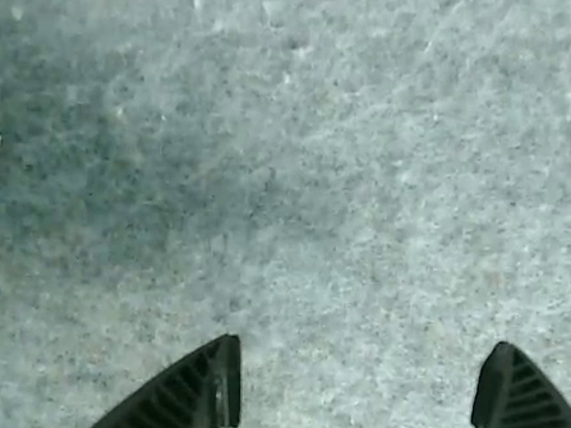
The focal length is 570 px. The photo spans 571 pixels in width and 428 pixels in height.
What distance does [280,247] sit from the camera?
0.174 meters

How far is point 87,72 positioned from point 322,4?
2.84 inches

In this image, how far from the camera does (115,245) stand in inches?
6.88

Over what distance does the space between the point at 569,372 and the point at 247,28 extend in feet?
0.470

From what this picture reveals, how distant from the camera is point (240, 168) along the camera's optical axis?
0.174 m

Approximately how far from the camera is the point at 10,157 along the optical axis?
0.573 feet

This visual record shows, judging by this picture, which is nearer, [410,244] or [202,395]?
[202,395]

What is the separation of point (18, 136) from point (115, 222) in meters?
0.038

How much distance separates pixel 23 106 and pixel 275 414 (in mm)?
120

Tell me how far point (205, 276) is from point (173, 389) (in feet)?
0.227

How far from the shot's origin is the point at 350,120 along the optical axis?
0.570 feet

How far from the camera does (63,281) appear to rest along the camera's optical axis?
0.175 metres

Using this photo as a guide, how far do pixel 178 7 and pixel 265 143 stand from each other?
47mm

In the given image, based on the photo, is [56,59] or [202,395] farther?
[56,59]

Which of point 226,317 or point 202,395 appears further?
point 226,317

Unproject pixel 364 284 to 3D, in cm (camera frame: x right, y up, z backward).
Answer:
(2.4, -2.2, -17.5)

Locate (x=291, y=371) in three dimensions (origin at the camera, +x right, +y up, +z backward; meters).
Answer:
(0.002, -0.049, -0.176)

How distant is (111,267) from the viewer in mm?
175

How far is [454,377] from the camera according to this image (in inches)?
6.93

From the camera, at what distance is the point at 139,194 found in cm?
17.4

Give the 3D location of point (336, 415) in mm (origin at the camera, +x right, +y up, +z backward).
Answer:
(16, -63, -177)
